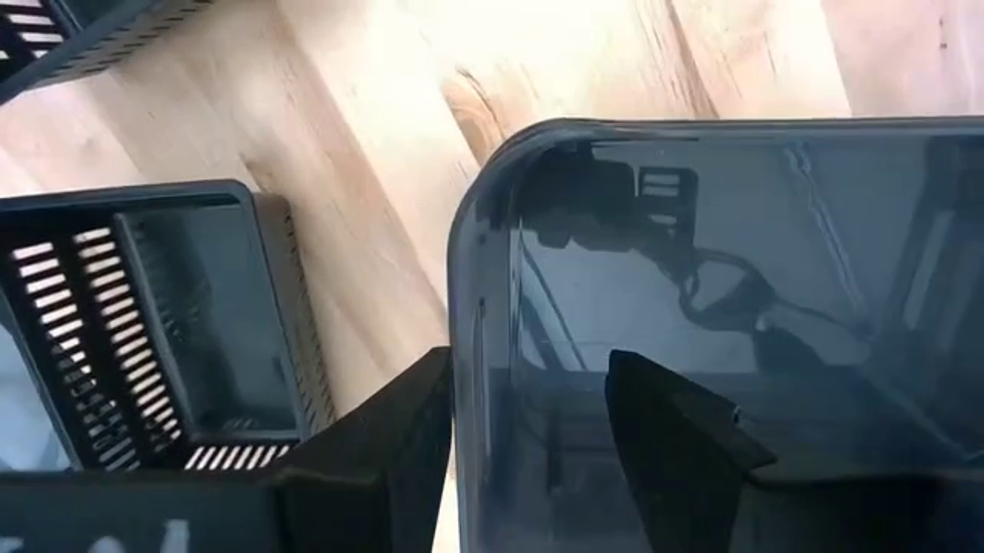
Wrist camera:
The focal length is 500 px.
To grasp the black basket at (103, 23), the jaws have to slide left.
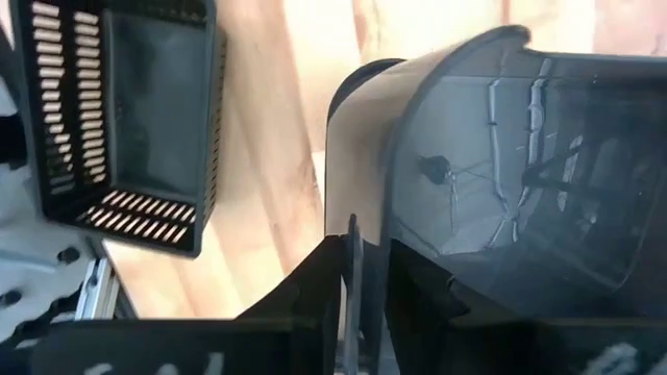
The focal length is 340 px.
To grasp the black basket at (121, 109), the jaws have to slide left.
